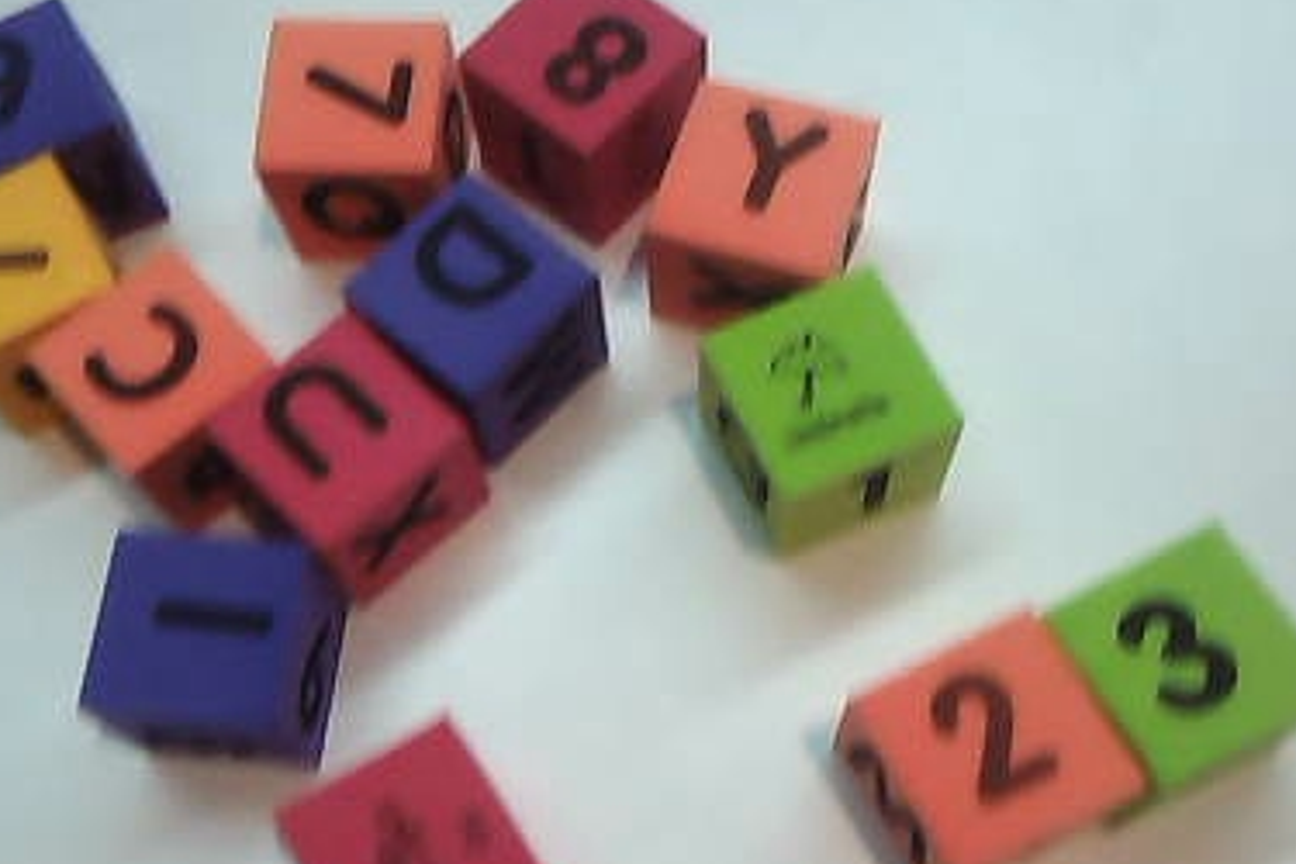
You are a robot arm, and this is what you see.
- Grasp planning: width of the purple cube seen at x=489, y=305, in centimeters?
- The real-world width of the purple cube seen at x=489, y=305 is close to 7 cm.
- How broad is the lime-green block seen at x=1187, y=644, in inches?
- The estimated width of the lime-green block seen at x=1187, y=644 is 2 in.
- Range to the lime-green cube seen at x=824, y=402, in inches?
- The camera sees the lime-green cube seen at x=824, y=402 at a depth of 16 in.
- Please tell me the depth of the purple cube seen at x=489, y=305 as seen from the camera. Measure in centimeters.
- The distance between the lens and the purple cube seen at x=489, y=305 is 42 cm.
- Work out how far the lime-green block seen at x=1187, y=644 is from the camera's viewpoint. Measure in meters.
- The lime-green block seen at x=1187, y=644 sits 0.37 m from the camera.
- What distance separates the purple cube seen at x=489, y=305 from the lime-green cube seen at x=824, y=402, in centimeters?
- Straight-line distance, the purple cube seen at x=489, y=305 to the lime-green cube seen at x=824, y=402: 9 cm.
